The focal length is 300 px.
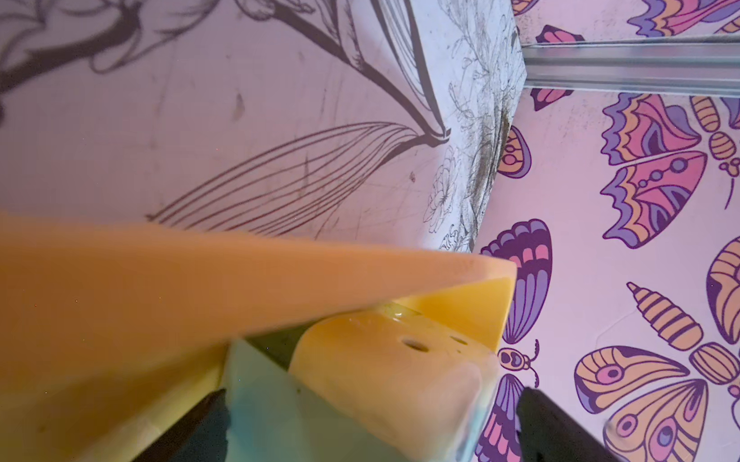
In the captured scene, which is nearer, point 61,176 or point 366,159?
point 61,176

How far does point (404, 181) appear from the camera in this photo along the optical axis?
0.624 ft

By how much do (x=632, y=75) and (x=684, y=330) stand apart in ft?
0.830

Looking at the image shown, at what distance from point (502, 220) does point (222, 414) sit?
1.275ft

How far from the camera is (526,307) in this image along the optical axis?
38.1cm

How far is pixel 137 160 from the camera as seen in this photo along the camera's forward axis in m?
0.078

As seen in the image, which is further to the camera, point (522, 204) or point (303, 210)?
point (522, 204)

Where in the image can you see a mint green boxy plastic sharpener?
[324, 440]

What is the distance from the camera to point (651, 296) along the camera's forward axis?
0.315 m

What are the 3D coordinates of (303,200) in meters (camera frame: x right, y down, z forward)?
(-0.028, -0.012, 0.127)

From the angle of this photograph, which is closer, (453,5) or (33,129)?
(33,129)

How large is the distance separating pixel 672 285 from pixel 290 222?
394 millimetres

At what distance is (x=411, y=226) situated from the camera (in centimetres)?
21.5

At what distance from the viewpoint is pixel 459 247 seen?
0.321 metres

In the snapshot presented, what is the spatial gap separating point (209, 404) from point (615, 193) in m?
0.418

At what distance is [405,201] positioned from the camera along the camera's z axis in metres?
0.197

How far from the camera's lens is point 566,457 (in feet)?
0.240

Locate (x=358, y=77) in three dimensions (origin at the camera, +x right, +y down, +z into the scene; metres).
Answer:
(-0.005, -0.063, 0.135)
